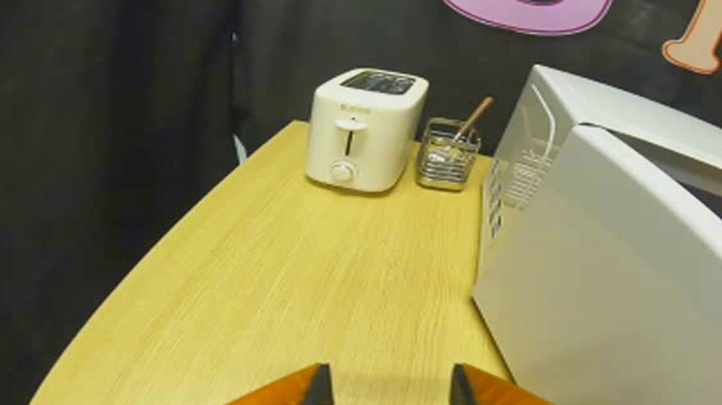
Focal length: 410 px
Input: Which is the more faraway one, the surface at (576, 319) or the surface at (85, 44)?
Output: surface at (85, 44)
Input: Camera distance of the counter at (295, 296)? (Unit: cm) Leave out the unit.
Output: 36.4
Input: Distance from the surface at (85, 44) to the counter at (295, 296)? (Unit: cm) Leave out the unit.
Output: 42.6
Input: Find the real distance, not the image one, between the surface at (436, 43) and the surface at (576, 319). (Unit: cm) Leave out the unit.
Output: 53.1
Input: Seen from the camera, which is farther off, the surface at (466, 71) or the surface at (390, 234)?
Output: surface at (466, 71)
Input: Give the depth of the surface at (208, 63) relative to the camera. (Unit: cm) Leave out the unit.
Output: 60.9
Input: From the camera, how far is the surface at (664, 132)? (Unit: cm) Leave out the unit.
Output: 25.3
